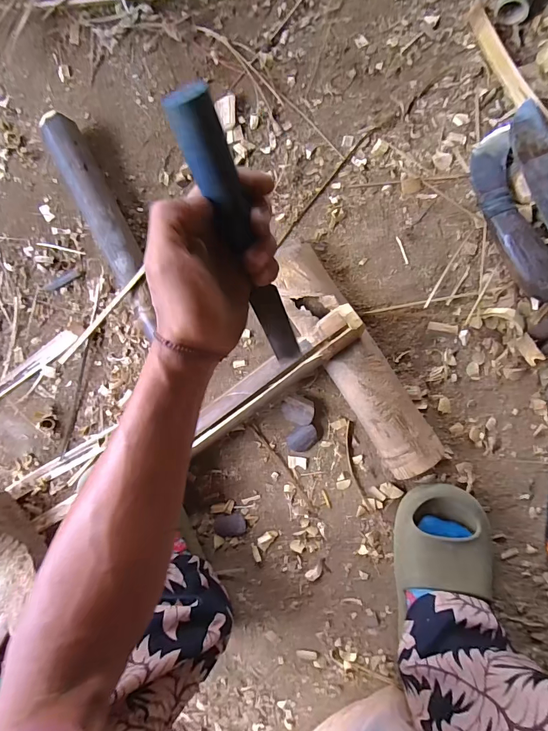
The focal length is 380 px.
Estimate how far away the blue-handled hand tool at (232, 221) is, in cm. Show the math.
Edge pixels: (183, 87), (282, 363)
True size parallel to the image plane ≈ 21.5 cm
Apparent size = √((282 − 183)² + (363 − 87)²) = 293 px
Distance from the camera = focal length × true size ÷ apparent size = 380 × 21.5 ÷ 293 = 27.9 cm
